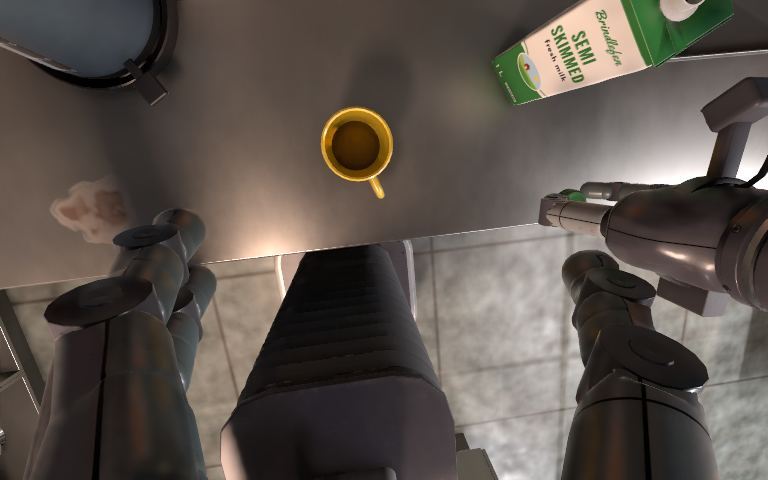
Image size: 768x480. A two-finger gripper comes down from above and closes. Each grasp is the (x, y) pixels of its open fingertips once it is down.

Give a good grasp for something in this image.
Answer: [[330, 113], [381, 175]]

